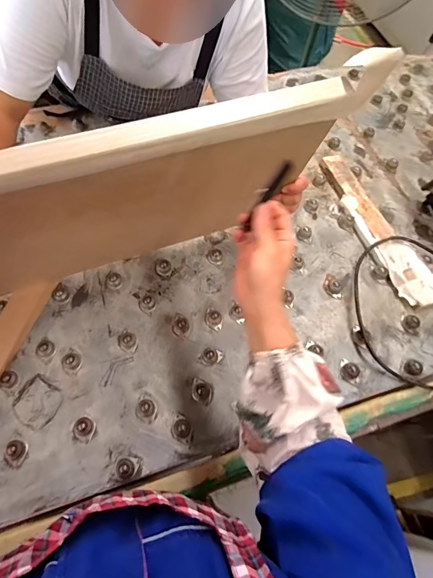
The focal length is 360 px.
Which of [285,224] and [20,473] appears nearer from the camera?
[285,224]

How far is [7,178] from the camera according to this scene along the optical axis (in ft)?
1.160

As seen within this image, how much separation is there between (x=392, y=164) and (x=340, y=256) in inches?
12.59

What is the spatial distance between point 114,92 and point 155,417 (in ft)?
2.017

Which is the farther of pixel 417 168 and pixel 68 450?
pixel 417 168

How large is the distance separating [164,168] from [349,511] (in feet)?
1.293

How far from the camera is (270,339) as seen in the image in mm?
402

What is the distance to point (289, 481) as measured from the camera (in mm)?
342

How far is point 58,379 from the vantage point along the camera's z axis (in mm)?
581

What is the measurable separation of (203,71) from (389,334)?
0.624 m

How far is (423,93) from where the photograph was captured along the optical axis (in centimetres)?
104.9

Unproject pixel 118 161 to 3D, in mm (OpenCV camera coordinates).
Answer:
(-111, -142, 394)

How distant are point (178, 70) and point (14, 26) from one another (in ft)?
0.938

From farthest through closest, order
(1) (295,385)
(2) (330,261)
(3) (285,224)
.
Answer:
1. (2) (330,261)
2. (3) (285,224)
3. (1) (295,385)

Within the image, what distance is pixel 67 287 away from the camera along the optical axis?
653 mm

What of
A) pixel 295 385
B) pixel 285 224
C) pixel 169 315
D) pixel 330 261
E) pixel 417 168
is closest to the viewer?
pixel 295 385

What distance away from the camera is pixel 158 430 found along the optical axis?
1.847 ft

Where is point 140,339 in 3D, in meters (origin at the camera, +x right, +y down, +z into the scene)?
(-0.134, 0.088, 0.626)

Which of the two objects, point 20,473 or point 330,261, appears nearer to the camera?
point 20,473

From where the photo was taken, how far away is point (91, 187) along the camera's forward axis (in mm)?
442

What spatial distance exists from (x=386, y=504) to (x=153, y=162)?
0.419 metres

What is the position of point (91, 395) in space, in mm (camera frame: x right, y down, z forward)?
(-203, 171, 576)

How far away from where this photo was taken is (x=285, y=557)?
0.973 ft
